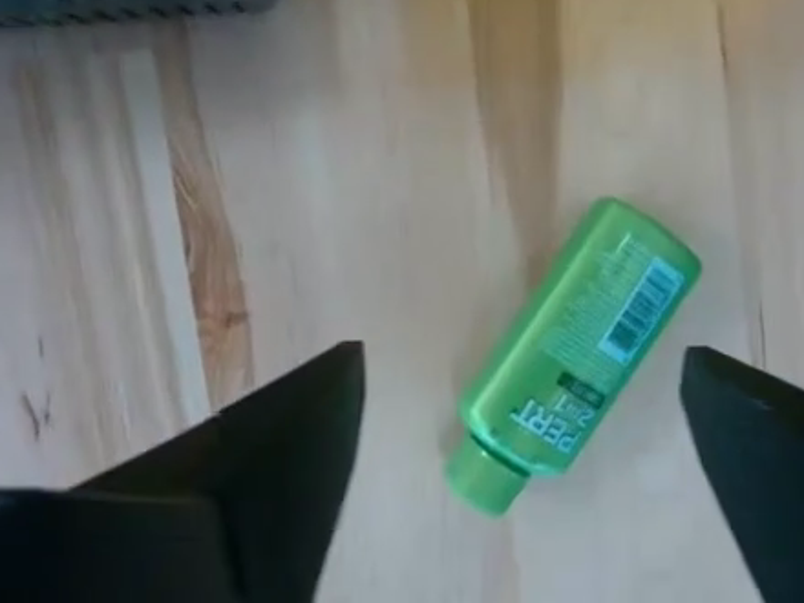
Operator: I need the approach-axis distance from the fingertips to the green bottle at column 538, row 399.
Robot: 5.6 cm
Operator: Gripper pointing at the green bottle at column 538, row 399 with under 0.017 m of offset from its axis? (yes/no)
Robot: no
